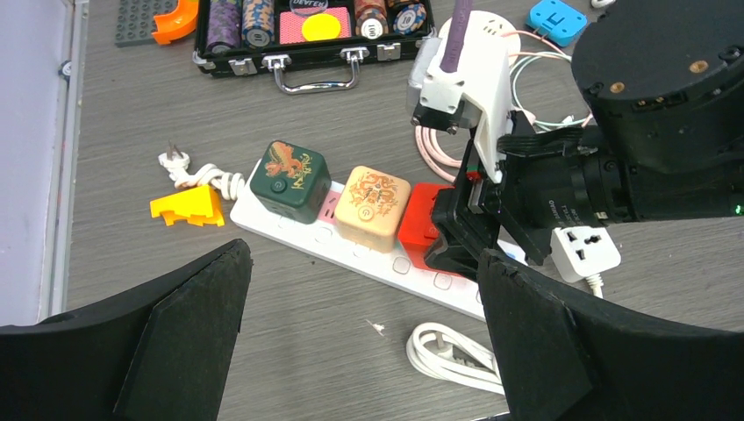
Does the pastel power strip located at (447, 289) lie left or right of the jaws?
From what I can see, right.
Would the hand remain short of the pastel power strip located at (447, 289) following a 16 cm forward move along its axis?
No.
